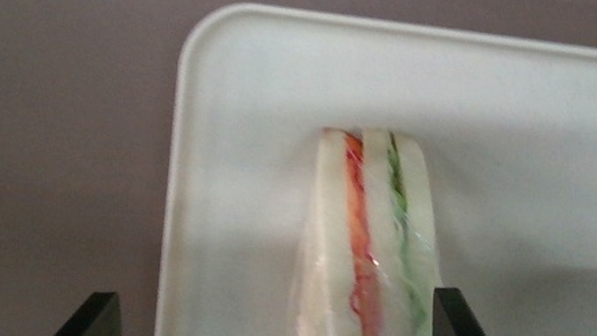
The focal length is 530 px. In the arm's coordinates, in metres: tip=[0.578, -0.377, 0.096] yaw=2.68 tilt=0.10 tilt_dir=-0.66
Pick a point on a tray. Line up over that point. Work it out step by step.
Tray: at (579, 160)
Where the gripper would land: (306, 179)
Offset right in the image ~ 0.129 m
Offset up in the image ~ 0.012 m
Image right, in the arm's axes = (cos(yaw), sin(yaw)) = (cos(2.68), sin(2.68)) = (-0.895, 0.445)
Image up, in the arm's axes = (-sin(yaw), cos(yaw)) = (-0.445, -0.895)
Move = offset right * image right + offset up * image up = 0.129 * (-0.895, 0.445) + 0.012 * (-0.445, -0.895) = (-0.121, 0.047) m
New position = tip + move = (0.578, -0.377) + (-0.121, 0.047) = (0.457, -0.330) m
Length of the move = sqrt((-0.121)**2 + 0.047**2) = 0.130 m
Lined up already (within 0.02 m)? 0.130 >= 0.02, so no
